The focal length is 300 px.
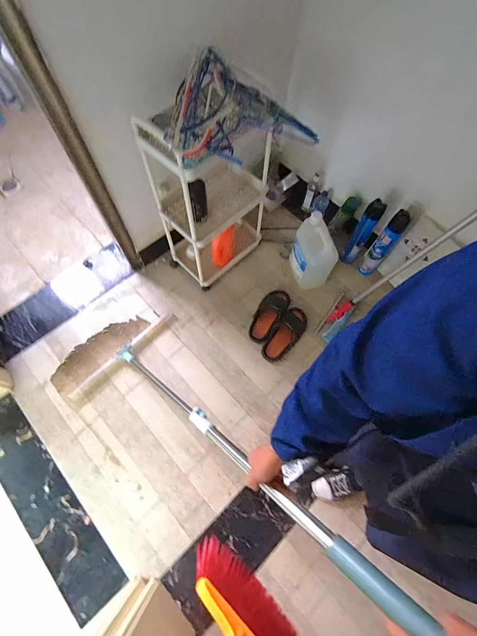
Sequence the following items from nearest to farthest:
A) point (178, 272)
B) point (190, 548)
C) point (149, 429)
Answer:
point (190, 548)
point (149, 429)
point (178, 272)

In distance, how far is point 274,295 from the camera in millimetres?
1220

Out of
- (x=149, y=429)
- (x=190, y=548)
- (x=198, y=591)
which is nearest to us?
(x=198, y=591)

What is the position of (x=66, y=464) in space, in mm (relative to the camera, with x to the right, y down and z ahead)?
(-584, 497, 1022)

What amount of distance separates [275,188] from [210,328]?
0.744 m

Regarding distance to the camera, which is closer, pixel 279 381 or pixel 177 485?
pixel 177 485

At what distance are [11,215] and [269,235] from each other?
117.7 cm

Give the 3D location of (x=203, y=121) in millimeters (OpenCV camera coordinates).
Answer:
(-88, -488, 748)

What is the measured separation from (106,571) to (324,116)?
1670 mm

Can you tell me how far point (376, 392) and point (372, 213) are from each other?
3.203 ft

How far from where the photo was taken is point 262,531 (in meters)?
0.961

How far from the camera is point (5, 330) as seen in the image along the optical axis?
3.994 ft

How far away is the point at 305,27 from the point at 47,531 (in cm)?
160.8

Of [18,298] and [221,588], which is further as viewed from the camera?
[18,298]

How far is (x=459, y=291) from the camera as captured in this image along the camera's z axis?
232mm

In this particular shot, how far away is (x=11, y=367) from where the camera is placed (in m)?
1.146

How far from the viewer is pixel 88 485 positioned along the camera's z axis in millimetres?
1004

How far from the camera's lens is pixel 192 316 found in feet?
4.075

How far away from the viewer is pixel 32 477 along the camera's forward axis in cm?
99.7

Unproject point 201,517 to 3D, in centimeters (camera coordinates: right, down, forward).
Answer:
(-12.0, 64.1, 96.5)

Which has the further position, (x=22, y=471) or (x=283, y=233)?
(x=283, y=233)

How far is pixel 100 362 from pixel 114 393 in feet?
0.453

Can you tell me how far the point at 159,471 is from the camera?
1.016 m
